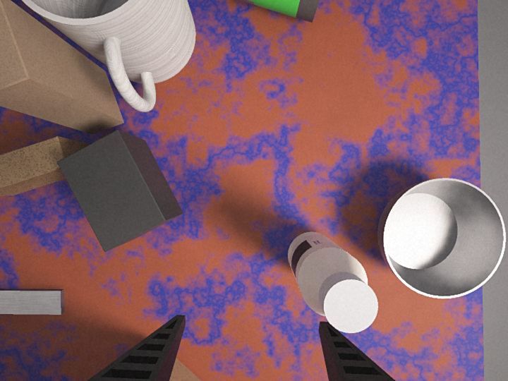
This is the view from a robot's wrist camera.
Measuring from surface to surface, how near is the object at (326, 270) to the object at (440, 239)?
31 millimeters.

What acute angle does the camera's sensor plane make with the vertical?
89 degrees.

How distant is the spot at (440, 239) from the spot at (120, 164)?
288 millimeters.

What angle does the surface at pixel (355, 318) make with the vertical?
90 degrees.

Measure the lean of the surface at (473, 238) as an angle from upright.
26 degrees.

